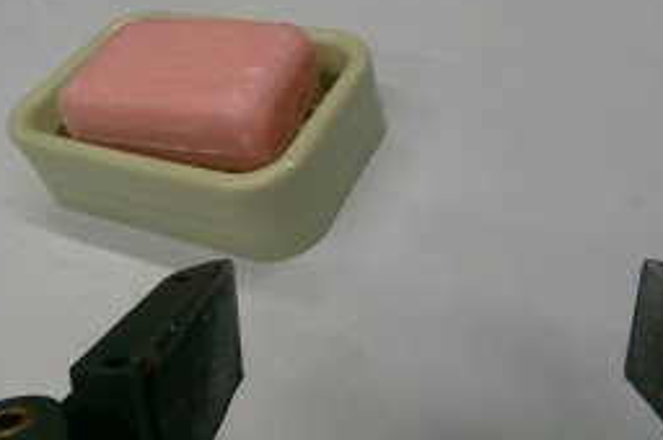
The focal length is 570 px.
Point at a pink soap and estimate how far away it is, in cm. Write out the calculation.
Pixel: (192, 91)
Opposite edges: (63, 89), (312, 98)
Span in pixels = √((312 − 63)² + (98 − 89)²) = 249 px
Real span ≈ 8.1 cm
Depth = focal length × real span ÷ span in pixels = 570 × 8.1 ÷ 249 = 18.5 cm
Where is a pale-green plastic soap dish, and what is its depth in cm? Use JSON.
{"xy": [257, 216], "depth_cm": 17.3}
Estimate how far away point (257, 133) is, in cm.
17.1
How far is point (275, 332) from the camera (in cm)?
17.2
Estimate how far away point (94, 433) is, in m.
0.066
